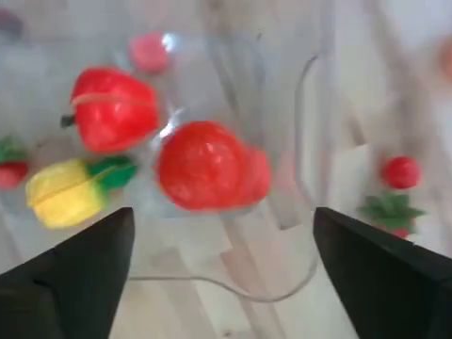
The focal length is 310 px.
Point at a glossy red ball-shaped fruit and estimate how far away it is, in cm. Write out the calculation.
Location: (400, 170)
Opposite edges: (401, 156), (401, 188)
Apparent size = 188 - 156 = 32 px
Physical size ≈ 2.4 cm
Distance from the camera = focal length * physical size / apparent size = 310 * 2.4 / 32 = 23.2 cm
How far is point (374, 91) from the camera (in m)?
0.24
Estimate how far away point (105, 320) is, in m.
0.08
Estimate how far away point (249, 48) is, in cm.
24.0
